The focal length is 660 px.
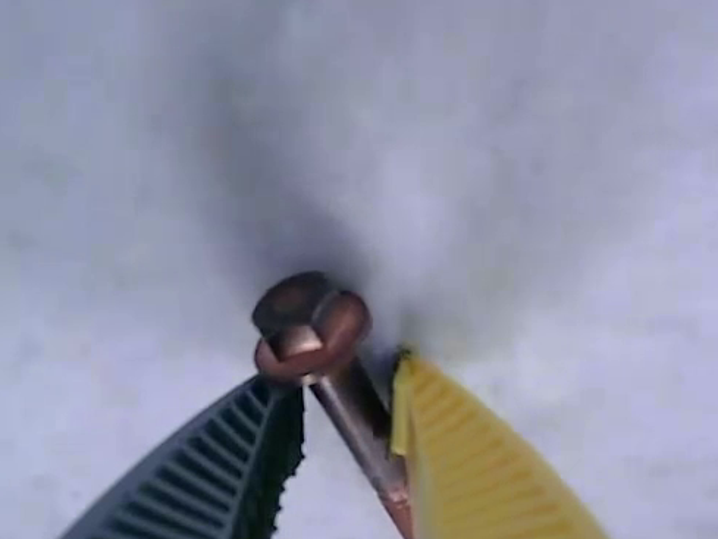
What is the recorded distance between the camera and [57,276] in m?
0.124

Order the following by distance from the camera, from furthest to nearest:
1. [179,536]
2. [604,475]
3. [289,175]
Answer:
[604,475], [289,175], [179,536]

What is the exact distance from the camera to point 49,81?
104mm

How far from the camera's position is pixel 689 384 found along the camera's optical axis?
114 mm

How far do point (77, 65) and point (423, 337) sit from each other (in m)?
0.072

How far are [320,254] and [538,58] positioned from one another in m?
0.046

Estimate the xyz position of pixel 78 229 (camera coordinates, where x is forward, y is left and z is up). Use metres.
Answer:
(0.118, 0.050, 0.007)

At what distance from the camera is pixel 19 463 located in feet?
0.505

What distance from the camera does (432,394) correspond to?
0.111m

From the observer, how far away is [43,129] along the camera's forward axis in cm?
10.9

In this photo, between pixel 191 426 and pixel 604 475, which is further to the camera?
pixel 604 475

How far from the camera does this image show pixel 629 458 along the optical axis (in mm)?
124

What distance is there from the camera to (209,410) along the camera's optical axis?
10.6 centimetres

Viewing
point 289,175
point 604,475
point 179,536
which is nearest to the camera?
point 179,536

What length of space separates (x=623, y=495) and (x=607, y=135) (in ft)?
0.239

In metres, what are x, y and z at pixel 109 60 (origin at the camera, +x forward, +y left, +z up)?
(0.101, 0.038, 0.032)

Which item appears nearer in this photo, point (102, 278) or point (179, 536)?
point (179, 536)

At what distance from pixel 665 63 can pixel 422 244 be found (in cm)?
4.3

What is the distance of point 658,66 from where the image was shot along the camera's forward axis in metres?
0.089

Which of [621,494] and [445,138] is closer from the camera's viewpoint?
[445,138]

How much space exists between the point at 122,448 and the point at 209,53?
0.091 metres

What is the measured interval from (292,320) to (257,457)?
21 millimetres

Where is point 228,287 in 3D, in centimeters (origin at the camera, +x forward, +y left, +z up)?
(11.9, 2.4, -0.3)
